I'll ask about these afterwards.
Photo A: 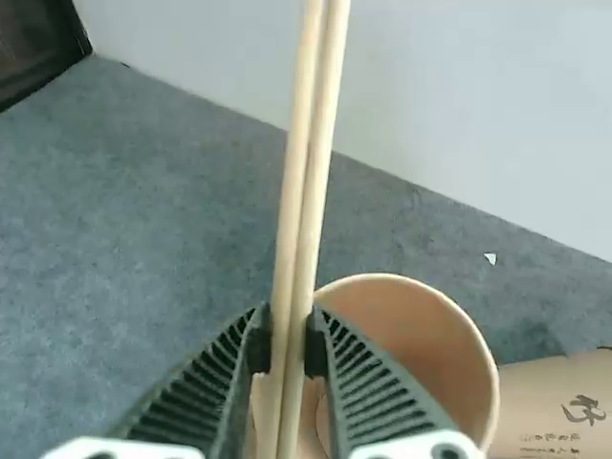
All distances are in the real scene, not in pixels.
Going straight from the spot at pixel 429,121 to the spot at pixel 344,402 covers 32.9 centimetres.
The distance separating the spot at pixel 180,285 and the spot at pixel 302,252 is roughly 27.1 centimetres.
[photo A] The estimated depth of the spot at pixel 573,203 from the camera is 35.8 centimetres.
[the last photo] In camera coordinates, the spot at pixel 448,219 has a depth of 40.3 centimetres.
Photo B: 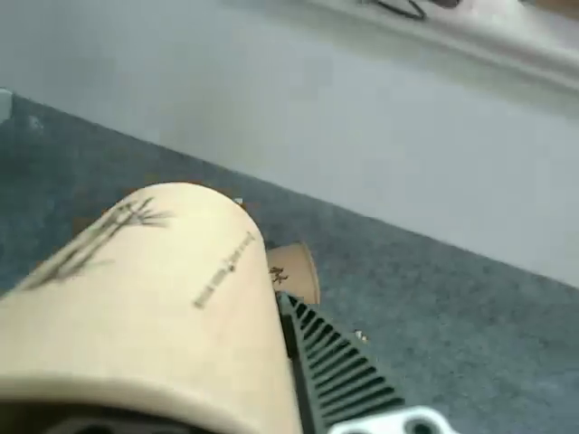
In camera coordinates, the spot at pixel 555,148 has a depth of 40.0 centimetres.
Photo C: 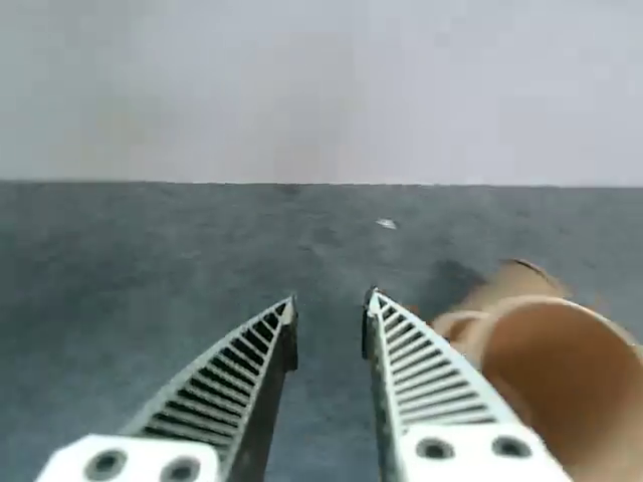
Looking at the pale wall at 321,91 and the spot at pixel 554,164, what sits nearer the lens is the pale wall at 321,91.
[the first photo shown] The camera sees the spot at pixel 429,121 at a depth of 37.5 centimetres.
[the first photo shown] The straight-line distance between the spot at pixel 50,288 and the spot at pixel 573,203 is 44.2 centimetres.
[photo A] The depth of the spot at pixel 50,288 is 36.4 centimetres.
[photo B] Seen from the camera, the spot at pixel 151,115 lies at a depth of 50.5 centimetres.
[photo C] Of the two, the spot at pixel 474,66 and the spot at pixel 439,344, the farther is the spot at pixel 474,66.
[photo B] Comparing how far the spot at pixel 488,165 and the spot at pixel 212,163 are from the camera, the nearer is the spot at pixel 488,165.
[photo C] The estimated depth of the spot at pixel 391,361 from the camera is 10.1 centimetres.
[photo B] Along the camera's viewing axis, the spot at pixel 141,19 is 41.4 centimetres out.
